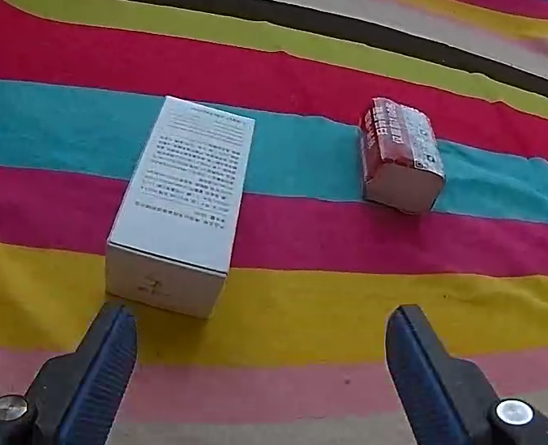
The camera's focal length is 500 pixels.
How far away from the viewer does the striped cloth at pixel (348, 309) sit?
212 mm

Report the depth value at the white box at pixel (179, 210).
172 mm

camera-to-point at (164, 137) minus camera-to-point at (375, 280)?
-34 mm

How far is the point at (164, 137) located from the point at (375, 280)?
113 mm

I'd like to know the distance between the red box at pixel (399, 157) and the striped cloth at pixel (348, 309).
79 mm

